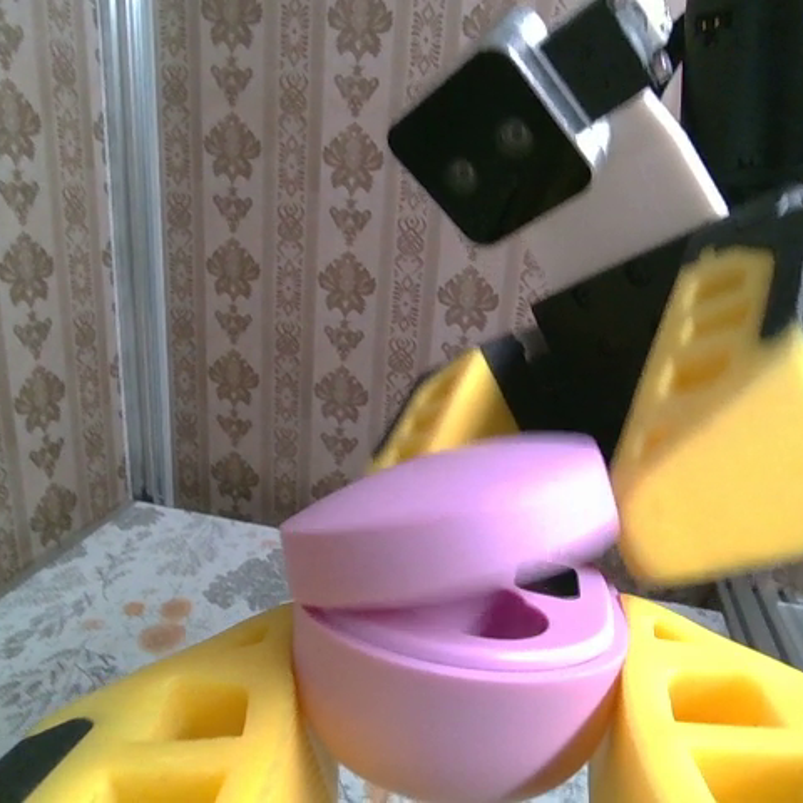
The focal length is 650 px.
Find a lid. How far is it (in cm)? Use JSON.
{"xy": [479, 517], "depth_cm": 6.1}
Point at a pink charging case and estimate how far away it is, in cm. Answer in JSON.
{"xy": [460, 659], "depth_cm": 6.1}
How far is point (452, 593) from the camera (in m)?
0.064
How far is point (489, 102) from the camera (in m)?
0.148
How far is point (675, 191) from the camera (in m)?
0.155
